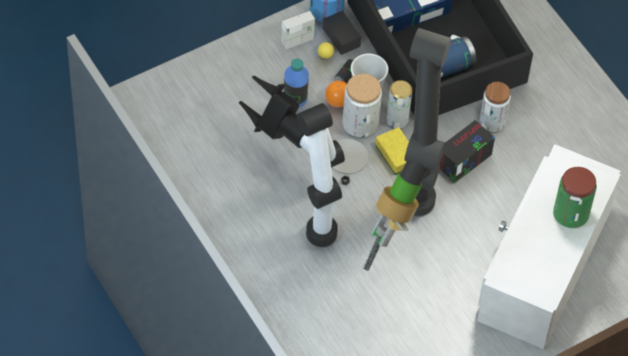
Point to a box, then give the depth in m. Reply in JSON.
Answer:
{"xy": [298, 30], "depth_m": 5.379}

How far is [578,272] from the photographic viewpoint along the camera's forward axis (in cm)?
503.2

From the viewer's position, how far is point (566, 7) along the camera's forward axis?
6.485m

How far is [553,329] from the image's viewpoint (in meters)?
4.995

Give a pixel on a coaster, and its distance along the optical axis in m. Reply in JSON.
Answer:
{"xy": [352, 156], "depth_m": 5.249}

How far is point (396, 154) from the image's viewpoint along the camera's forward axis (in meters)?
5.219

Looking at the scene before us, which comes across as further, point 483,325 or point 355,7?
point 355,7

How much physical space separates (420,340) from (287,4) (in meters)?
1.739

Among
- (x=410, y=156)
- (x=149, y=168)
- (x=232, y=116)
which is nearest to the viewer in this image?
(x=410, y=156)

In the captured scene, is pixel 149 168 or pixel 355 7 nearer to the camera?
pixel 149 168

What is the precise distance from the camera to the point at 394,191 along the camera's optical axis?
465.0cm

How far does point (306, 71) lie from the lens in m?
5.251

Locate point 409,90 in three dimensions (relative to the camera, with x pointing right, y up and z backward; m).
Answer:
(0.227, 0.206, -5.202)

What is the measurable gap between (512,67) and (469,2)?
294mm

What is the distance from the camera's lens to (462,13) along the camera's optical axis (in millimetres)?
5501

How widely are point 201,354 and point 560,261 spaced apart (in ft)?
3.003

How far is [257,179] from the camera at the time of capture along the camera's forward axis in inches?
205.06

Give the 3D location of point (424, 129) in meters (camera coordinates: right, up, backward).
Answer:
(0.231, 0.101, -4.584)

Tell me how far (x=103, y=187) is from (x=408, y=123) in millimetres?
768
